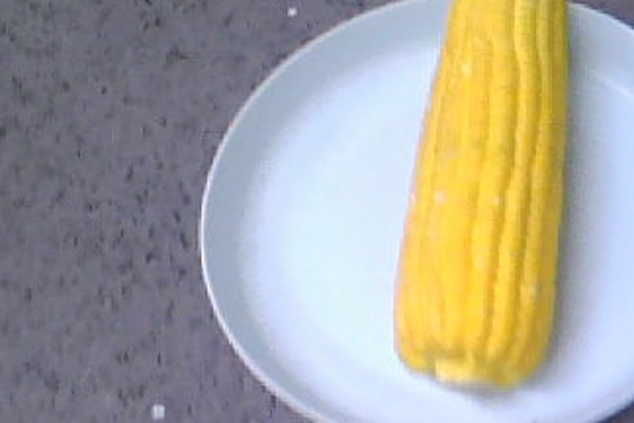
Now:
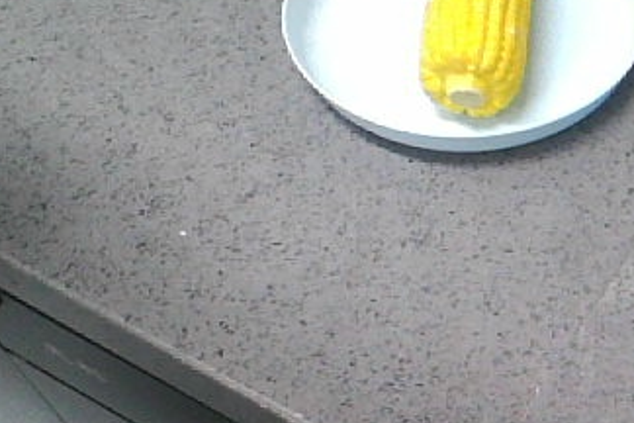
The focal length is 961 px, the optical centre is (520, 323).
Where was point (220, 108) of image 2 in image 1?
[122, 365]
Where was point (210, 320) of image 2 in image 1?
out of view
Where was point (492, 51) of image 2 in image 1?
[501, 333]
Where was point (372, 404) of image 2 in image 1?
out of view
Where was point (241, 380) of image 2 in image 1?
out of view
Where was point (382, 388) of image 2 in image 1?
out of view
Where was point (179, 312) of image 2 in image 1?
out of view
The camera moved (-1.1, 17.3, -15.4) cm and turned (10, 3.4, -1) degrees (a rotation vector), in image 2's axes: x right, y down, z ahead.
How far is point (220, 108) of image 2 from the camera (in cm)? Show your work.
Match in image 1: (122, 365)
Lens distortion: small
Without the rotation = (122, 365) rotated by (-10, -3.4, 1) degrees = (41, 532)
Shift in y = 532 - 108 = 424 px
Pixels from centre = 532 - 323 = 209 px
Depth = (focal length * move down - pixels from centre * move ahead) / shift = (961 * 17.3 - 209 * (-15.4)) / 424 = (16625.3 - (-3218.6)) / 424 = 19843.9 / 424 = 46.8 cm
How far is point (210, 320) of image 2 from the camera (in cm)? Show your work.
Match in image 1: out of view, so can't triangulate
Depth ~ 40.6 cm
